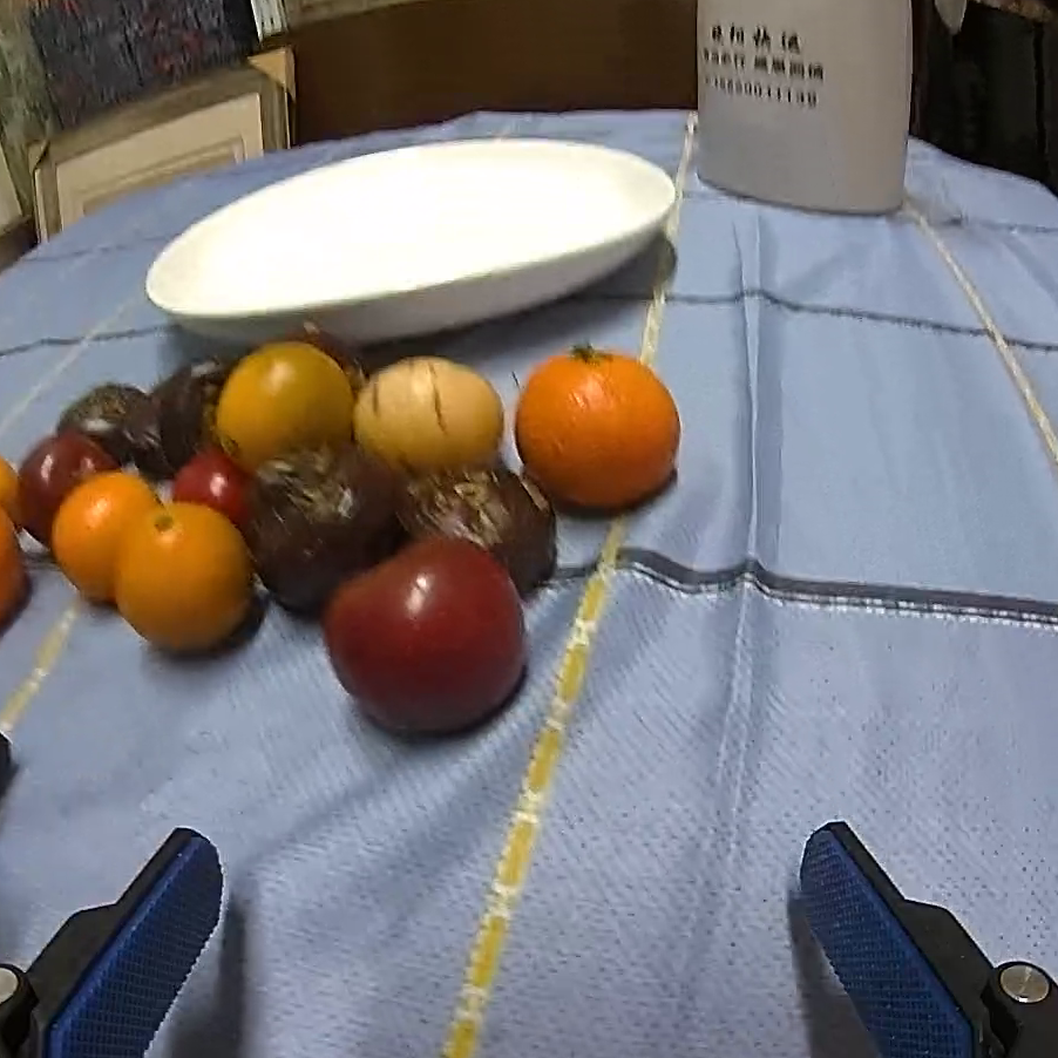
Prompt: Picture the camera frozen in place: which way must the white thermos jug at (806, 49) move to reach the horizontal centre of the image?
Response: left

Prompt: In the wrist camera's frame, what's the left/right, up/down and forward/back translation from the white thermos jug at (806, 49) to the glossy dark red fruit at (422, 631)? Measure in inches.
Response: left: 6.9, then down: 12.5, then back: 5.6

Prompt: Is the glossy dark red fruit at (422, 631) too wide to fit between the fingers when they open to 0.7 inches?
Response: yes

